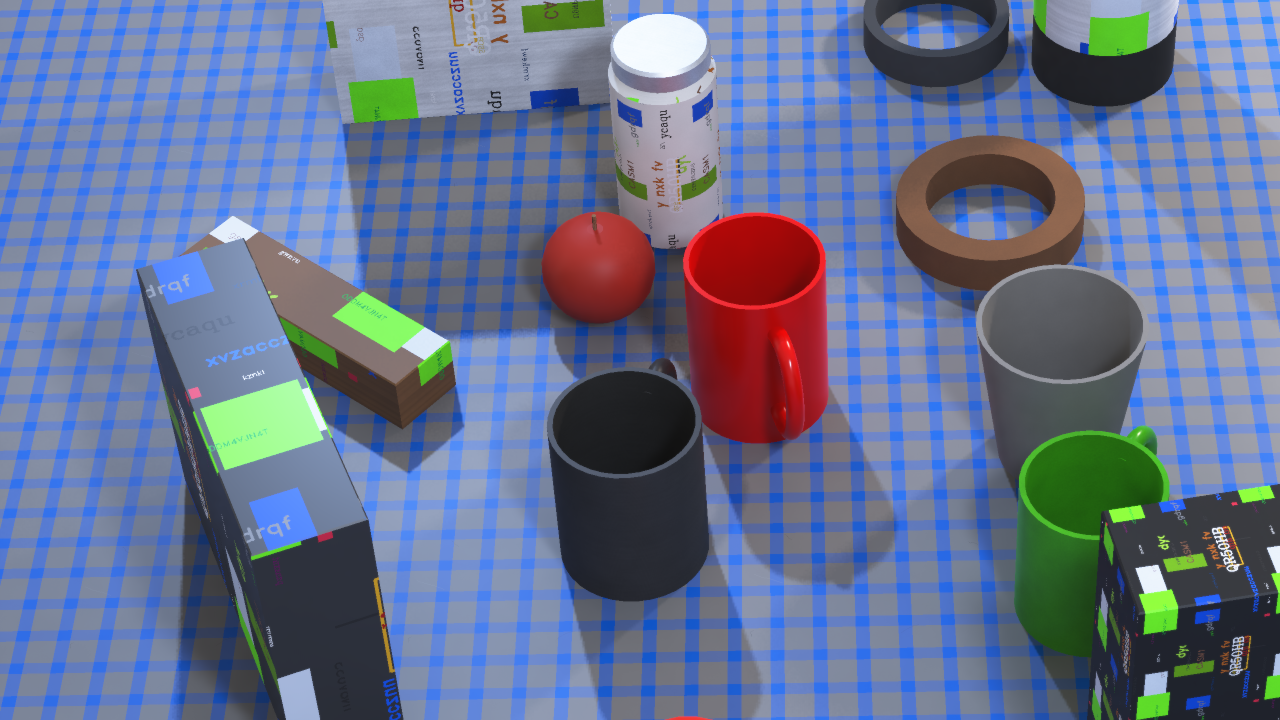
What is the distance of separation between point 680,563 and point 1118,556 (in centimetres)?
33.3

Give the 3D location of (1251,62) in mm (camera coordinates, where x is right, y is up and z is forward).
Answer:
(381, 185, 1941)

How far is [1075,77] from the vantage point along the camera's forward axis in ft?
6.266

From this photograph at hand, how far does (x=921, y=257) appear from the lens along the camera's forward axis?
5.963 feet

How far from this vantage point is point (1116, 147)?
1.892m

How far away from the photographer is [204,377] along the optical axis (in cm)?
156.1

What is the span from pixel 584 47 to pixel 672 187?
15.2 centimetres

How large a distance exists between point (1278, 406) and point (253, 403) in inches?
22.67

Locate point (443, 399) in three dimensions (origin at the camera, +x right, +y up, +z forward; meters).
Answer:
(-0.112, -0.022, 1.771)

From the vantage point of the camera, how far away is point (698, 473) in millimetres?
1623

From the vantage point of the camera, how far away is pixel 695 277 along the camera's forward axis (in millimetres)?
1715

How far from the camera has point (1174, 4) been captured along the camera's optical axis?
6.208 ft

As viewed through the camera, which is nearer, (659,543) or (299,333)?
(659,543)

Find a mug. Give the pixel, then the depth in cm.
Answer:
[1075, 503], 163.4 cm

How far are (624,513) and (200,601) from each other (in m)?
0.242

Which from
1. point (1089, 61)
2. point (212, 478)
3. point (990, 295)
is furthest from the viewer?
point (1089, 61)

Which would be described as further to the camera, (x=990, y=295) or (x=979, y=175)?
(x=979, y=175)

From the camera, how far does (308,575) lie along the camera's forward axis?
4.912 feet
